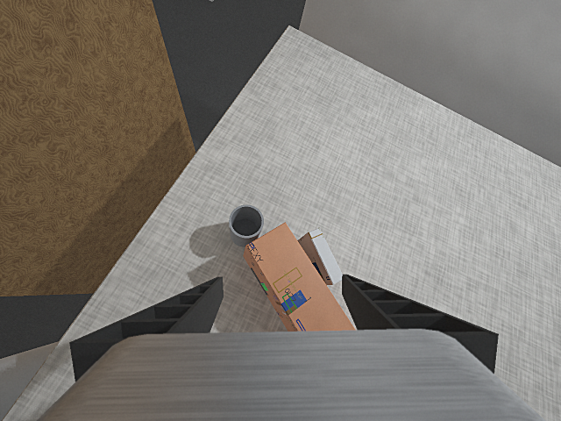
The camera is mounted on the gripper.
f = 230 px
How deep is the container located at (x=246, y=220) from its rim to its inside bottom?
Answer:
4.5 cm.
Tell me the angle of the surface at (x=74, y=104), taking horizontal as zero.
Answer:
90°.
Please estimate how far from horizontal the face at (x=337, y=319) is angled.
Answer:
0°.
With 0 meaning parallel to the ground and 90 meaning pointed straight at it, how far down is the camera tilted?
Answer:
68°.
